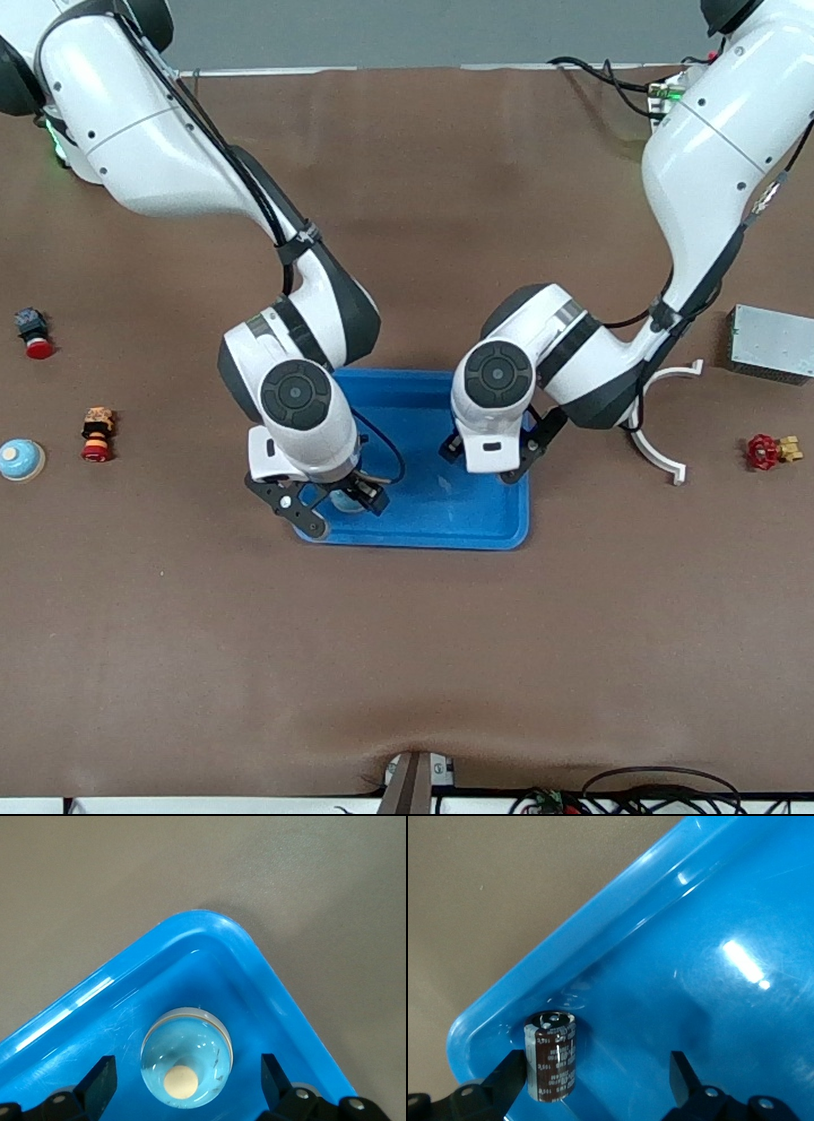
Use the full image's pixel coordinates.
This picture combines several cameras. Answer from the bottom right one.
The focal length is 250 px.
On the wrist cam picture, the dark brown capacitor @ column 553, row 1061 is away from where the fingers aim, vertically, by 1.4 centimeters up.
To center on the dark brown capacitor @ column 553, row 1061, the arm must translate left.
